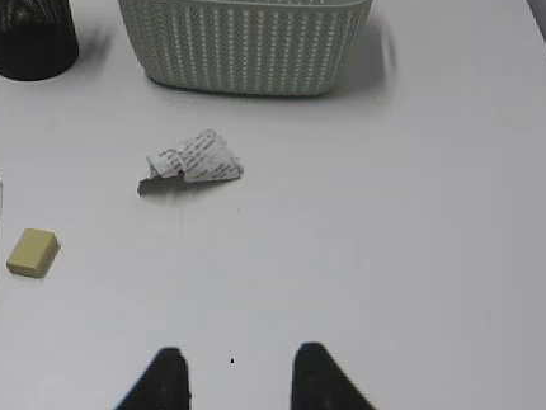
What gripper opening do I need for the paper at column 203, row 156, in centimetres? 3 cm
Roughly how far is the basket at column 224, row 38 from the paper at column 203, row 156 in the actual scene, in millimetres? 93 mm
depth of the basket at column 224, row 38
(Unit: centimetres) 46 cm
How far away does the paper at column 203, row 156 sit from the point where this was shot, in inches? 17 in
